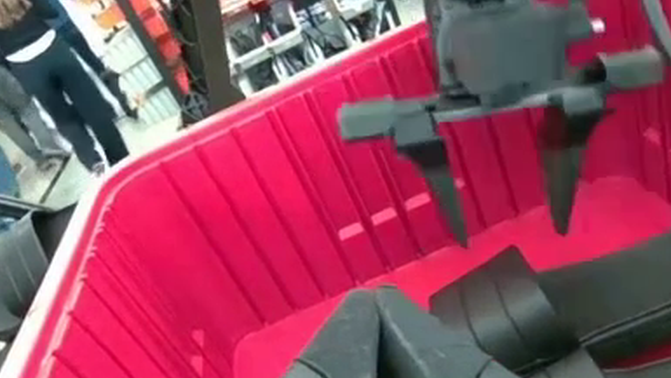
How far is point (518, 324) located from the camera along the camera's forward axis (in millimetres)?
337

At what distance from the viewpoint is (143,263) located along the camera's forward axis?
42.8cm

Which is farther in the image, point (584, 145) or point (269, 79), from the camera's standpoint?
point (269, 79)

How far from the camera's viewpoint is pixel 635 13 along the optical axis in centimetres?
39.1

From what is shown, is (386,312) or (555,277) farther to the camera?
(555,277)

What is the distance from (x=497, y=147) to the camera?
0.475m

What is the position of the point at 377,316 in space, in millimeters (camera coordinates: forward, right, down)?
(90, 7, 20)

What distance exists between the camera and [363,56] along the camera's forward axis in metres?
0.433

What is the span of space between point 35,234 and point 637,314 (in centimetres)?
59.2

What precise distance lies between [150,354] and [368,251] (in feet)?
0.701

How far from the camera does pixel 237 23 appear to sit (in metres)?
2.222

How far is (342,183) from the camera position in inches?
18.60

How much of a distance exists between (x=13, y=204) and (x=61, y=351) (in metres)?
0.477

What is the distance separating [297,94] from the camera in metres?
0.434

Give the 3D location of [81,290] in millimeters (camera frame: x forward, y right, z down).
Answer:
(322, -150, 59)

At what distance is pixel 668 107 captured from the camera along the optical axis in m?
0.408

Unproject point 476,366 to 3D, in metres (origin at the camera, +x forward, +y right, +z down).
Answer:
(0.071, 0.018, 0.023)

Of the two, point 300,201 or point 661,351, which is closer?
point 661,351

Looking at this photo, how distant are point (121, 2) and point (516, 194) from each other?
2.429 m

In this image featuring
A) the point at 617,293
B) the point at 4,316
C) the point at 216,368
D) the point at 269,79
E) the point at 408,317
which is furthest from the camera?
the point at 269,79

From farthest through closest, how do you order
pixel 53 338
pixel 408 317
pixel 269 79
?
pixel 269 79
pixel 53 338
pixel 408 317

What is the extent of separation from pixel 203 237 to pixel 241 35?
188.7cm

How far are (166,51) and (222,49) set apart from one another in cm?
213.9
